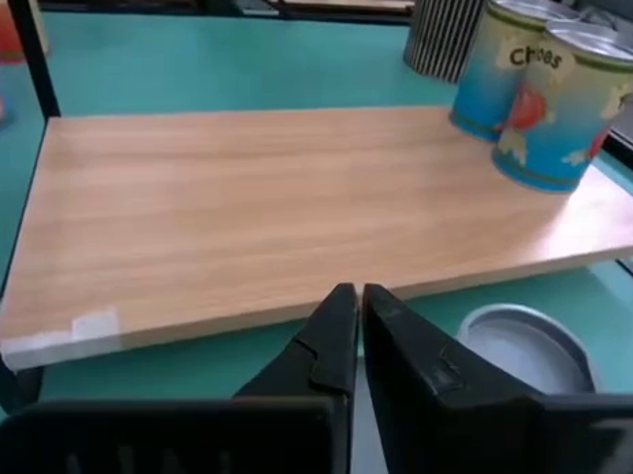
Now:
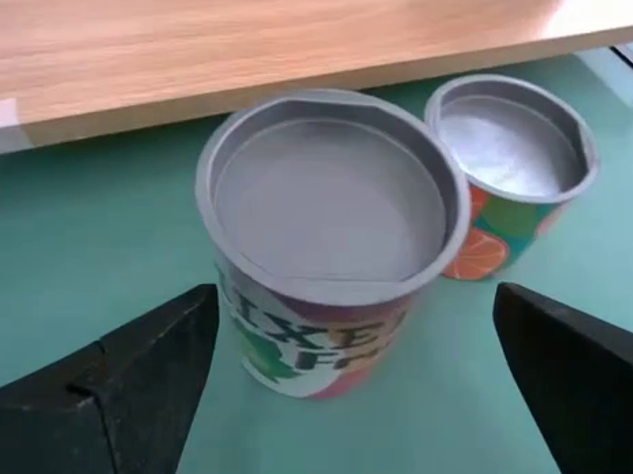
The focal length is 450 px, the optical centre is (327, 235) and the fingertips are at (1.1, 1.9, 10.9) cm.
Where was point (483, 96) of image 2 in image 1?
[502, 320]
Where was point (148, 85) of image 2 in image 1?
[224, 299]
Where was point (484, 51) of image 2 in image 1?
[499, 270]
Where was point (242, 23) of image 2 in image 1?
[299, 241]
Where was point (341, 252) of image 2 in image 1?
out of view
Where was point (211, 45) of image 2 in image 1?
[274, 262]
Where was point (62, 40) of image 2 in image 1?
[151, 254]
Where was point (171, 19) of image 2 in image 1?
[242, 236]
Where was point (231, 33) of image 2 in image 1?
[290, 250]
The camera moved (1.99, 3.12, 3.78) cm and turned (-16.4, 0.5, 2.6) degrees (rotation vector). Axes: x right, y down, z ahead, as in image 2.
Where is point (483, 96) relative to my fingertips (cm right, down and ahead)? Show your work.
In image 1: (502, 320)
Lens distortion: small
Corrected for the turn = (502, 320) rotated by (16.4, -0.5, -2.6) degrees = (496, 182)
Shift in y = 182 - 96 = 86 px
Pixels from centre = 182 - 235 = -53 px
Depth = (focal length * move down - pixels from centre * move ahead) / shift = (450 * 3.12 - (-53) * 3.78) / 86 = (1404 - (-200.34)) / 86 = 1604.34 / 86 = 18.7 cm
Right of the camera = (x - centre x) * depth / focal length = (483 - 327) * 18.7 / 450 = 6.5 cm
Down from the camera = (y - centre y) * depth / focal length = (96 - 235) * 18.7 / 450 = -5.8 cm
From the fingertips = (right, down, depth) - fingertips = (6.5, -5.8, 18.7) - (1.1, 1.9, 10.9) = (5.4, -7.7, 7.8) cm
Is that point where the fingertips would close? no
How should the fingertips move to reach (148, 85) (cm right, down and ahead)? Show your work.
In image 1: (224, 299)
Lens distortion: small
Corrected for the turn = (224, 299) rotated by (16.4, -0.5, -2.6) degrees = (220, 174)
Shift in y = 174 - 85 = 89 px
Pixels from centre = 174 - 235 = -61 px
Depth = (focal length * move down - pixels from centre * move ahead) / shift = (450 * 3.12 - (-61) * 3.78) / 89 = (1404 - (-230.58)) / 89 = 1634.58 / 89 = 18.4 cm
Right of the camera = (x - centre x) * depth / focal length = (148 - 327) * 18.4 / 450 = -7.3 cm
Down from the camera = (y - centre y) * depth / focal length = (85 - 235) * 18.4 / 450 = -6.1 cm
From the fingertips = (right, down, depth) - fingertips = (-7.3, -6.1, 18.4) - (1.1, 1.9, 10.9) = (-8.4, -8.0, 7.5) cm
Is that point where the fingertips would close? no
